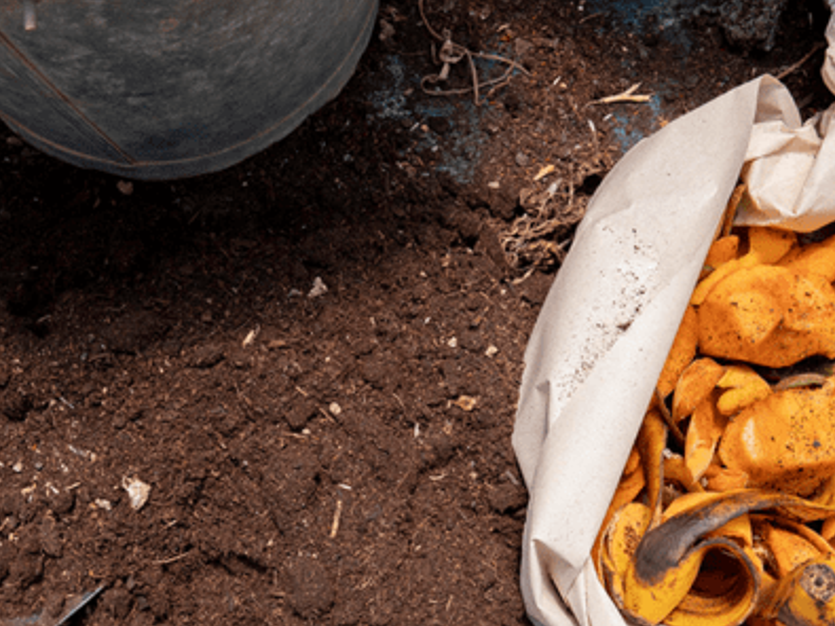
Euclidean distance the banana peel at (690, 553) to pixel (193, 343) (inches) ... 11.7
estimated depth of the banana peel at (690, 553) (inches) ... 20.9
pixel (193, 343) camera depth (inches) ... 22.6
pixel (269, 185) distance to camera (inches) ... 23.1
